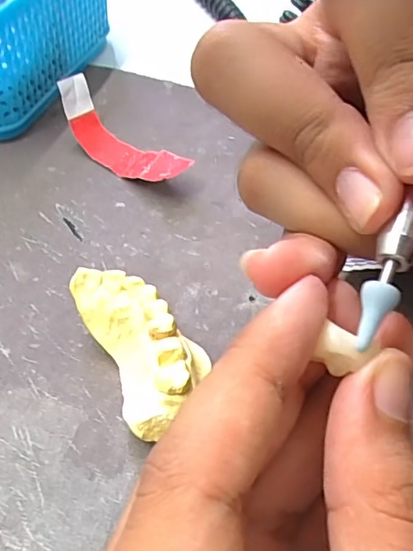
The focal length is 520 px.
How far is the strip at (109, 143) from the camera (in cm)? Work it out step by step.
Opposite edges: (57, 82), (176, 176)
Physical span ≈ 7.5 cm
Apparent span = √((176 − 57)² + (176 − 82)²) = 152 px
Depth = focal length × physical span ÷ apparent span = 520 × 7.5 ÷ 152 = 25.7 cm
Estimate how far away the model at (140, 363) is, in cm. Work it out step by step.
Opposite edges: (80, 267), (154, 442)
Physical span ≈ 6.9 cm
Apparent span = √((154 − 80)² + (442 − 267)²) = 190 px
Depth = focal length × physical span ÷ apparent span = 520 × 6.9 ÷ 190 = 18.9 cm
